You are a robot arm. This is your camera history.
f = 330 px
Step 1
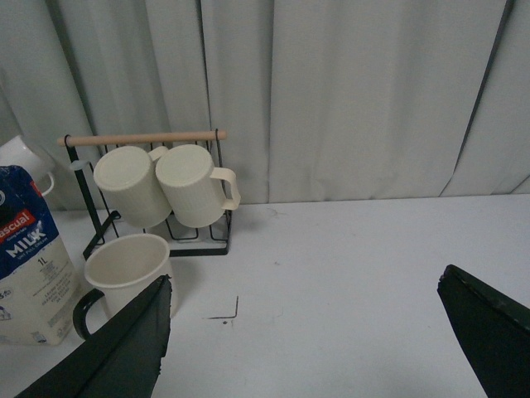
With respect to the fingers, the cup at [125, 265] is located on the left.
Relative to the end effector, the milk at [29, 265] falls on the left.
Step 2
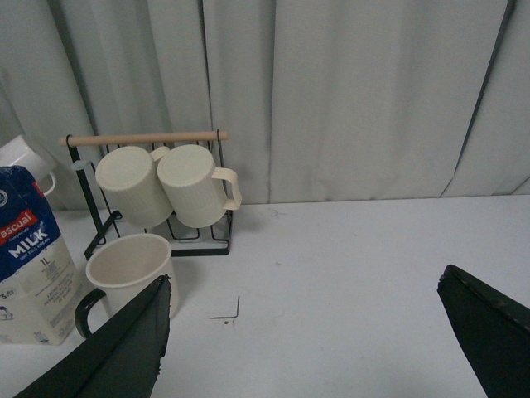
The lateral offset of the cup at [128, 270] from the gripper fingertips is 18.8 cm to the left.
